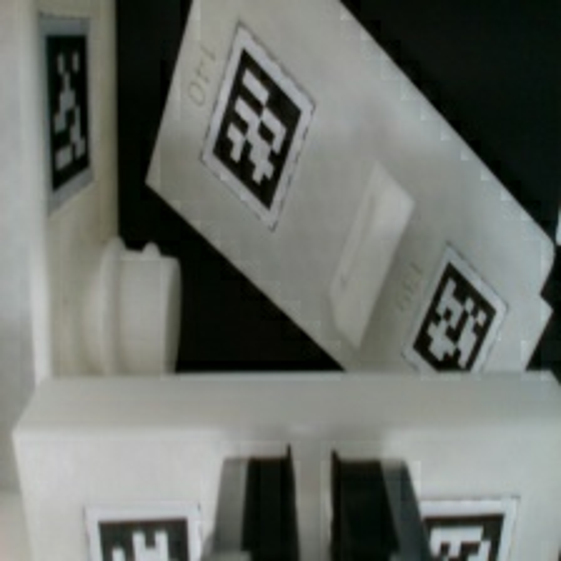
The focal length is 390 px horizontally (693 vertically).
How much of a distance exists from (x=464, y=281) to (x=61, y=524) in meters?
0.116

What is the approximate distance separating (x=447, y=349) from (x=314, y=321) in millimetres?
44

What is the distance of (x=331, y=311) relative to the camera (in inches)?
5.12

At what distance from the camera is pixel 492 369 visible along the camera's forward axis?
133mm

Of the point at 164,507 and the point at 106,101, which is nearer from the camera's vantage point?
the point at 164,507

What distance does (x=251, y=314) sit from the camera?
0.145 metres

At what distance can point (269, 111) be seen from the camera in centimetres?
12.0

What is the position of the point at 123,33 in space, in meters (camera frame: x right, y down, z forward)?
(-0.051, -0.044, 0.128)

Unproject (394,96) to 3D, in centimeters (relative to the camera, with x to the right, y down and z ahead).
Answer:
(3.3, -3.0, 11.9)

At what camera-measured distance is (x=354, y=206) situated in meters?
0.124

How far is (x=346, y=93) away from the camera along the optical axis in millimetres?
119

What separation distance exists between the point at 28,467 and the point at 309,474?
0.052m

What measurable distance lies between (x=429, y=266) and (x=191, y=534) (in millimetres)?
87

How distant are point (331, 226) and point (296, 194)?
0.013 metres

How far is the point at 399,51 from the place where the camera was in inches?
5.01

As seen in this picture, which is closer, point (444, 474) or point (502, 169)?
point (444, 474)

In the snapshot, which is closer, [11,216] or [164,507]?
[164,507]

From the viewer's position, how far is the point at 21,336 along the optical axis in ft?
0.477

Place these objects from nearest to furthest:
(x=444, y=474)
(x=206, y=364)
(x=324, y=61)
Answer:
(x=444, y=474) → (x=324, y=61) → (x=206, y=364)

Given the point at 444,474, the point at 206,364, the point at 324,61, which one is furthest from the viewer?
the point at 206,364

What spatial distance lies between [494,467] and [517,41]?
88 mm

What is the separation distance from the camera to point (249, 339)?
14.6cm

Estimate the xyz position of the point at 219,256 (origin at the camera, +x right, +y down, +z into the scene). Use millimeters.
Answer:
(-23, -4, 141)
